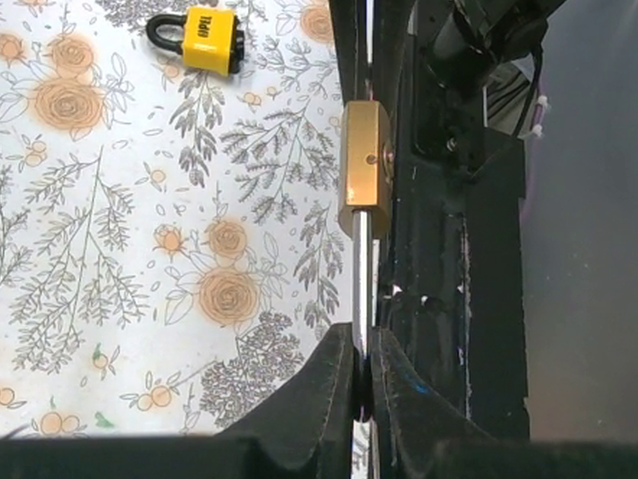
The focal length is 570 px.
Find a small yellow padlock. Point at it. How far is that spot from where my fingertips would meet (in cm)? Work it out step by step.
Where the fingertips would meet: pixel (363, 340), depth ≈ 14.9 cm
Small yellow padlock: pixel (211, 46), depth ≈ 40.8 cm
Ahead = object depth − fingertip depth = 40.8 − 14.9 = 25.9 cm
Right of the fingertips ≈ -11.2 cm
Down from the fingertips ≈ -18.1 cm
Total distance = √(ahead² + right² + down²) = √(25.9² + (-11.2)² + (-18.1)²) = 33.5 cm
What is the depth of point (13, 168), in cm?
35.8
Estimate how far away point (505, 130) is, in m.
0.531
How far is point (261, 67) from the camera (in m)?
0.453
